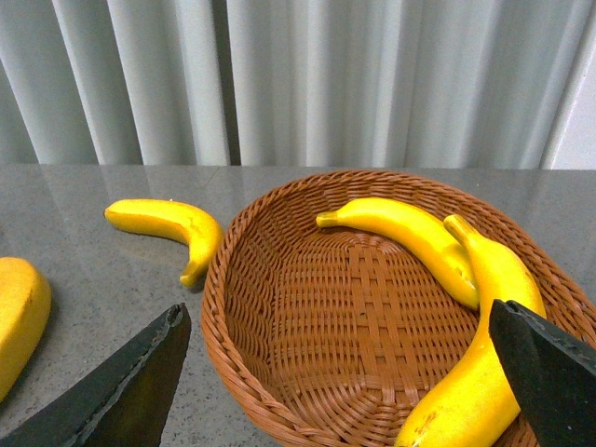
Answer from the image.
Q: In the direction the gripper is pointing, how far off is the banana @ (177, 221) (centimetres)?
A: That'd be 27.2 cm.
Q: Quick one: is the banana @ (177, 221) leftward of the tool tip? (yes/no)
A: yes
